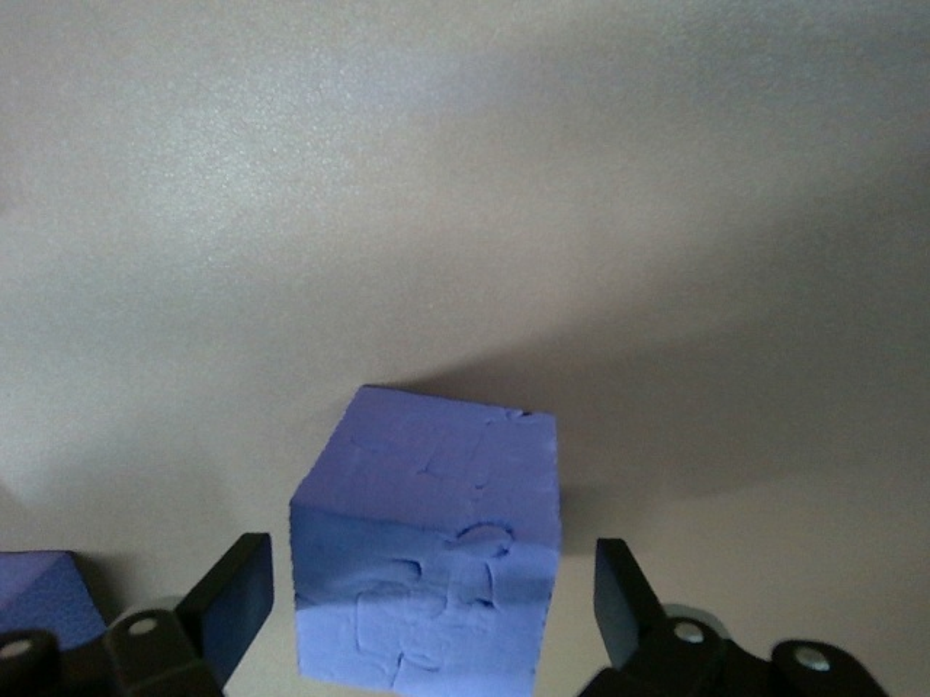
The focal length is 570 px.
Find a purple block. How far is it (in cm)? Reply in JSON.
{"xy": [427, 530], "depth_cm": 12.1}
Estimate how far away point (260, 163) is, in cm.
15.3
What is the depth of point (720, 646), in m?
0.102
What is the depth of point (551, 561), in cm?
11.8
